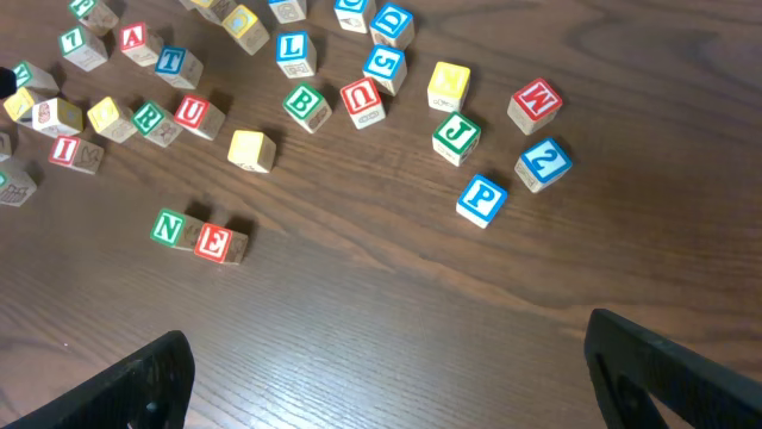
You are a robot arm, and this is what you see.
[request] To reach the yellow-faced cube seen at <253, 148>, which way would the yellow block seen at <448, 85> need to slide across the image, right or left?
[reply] left
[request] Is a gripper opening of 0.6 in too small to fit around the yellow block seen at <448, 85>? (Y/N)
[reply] Y
